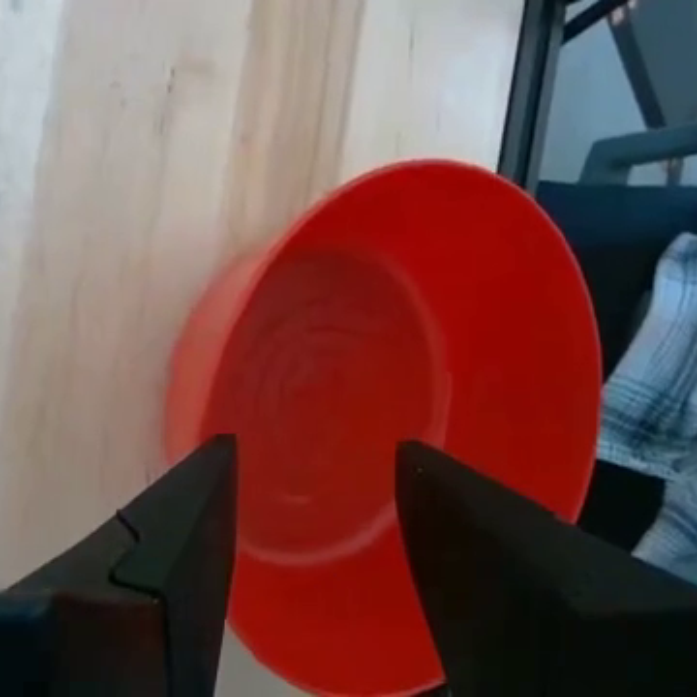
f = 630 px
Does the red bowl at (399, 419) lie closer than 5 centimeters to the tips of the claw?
no

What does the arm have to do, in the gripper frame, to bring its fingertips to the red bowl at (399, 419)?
right: 3.2 centimeters, down: 3.0 centimeters, forward: 8.0 centimeters

